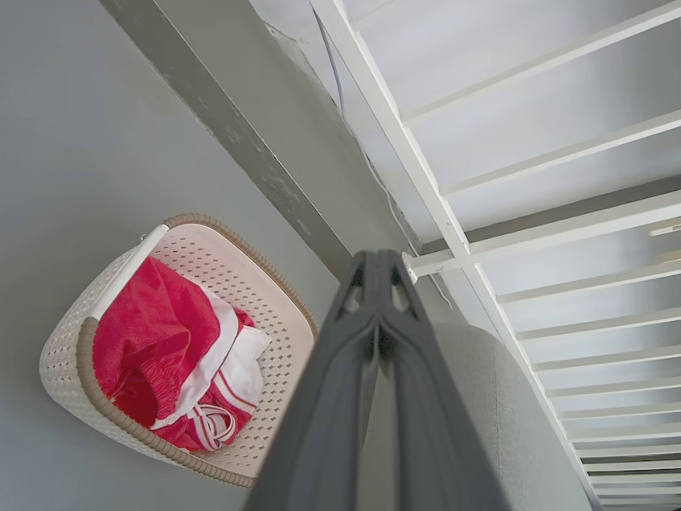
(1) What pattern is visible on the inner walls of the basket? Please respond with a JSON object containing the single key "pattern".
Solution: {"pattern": "rows of small holes"}
(2) I need the actual distance from the basket seen at 66,358 to the point at 27,427, not the on-screen one. Answer in cm. No need to be exact. Answer in a sentence.
Solution: The basket seen at 66,358 and the point at 27,427 are 12 centimetres apart.
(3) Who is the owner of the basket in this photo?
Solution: The photo does not show who owns the basket.
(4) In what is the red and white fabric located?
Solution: The red and white fabric is inside the basket.
